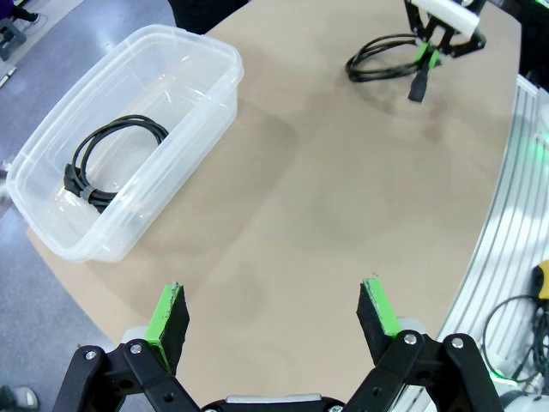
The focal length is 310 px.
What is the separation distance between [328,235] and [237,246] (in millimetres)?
117

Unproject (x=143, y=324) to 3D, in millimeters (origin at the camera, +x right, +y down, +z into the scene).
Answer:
(-165, 144, 355)

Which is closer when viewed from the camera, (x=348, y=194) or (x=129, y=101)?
(x=348, y=194)

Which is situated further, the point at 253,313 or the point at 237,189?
the point at 237,189

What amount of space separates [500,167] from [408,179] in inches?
7.44

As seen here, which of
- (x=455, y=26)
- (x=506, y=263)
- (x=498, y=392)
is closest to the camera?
(x=455, y=26)

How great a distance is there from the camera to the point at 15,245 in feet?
4.506

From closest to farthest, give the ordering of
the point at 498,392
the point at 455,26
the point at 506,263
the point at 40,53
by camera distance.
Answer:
the point at 455,26 → the point at 498,392 → the point at 506,263 → the point at 40,53

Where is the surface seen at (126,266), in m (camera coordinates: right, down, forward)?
(-0.198, 0.075, 0.382)

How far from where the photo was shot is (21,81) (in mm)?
1853

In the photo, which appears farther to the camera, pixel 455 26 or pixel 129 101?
pixel 129 101

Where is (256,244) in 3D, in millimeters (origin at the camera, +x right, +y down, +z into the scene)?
(-22, 42, 388)

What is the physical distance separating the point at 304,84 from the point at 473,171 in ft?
1.015

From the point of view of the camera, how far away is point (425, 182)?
0.412 metres

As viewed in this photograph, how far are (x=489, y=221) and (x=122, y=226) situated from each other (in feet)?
2.153

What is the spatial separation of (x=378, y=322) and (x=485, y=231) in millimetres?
578

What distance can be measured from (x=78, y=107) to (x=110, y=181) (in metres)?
0.124

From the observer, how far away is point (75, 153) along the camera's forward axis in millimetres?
387

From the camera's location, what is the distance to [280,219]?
39.9 centimetres

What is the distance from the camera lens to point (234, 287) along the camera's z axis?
37.0 cm

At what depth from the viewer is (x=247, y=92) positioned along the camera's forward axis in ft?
1.562

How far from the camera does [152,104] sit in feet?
1.543

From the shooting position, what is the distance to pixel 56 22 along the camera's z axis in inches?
83.21
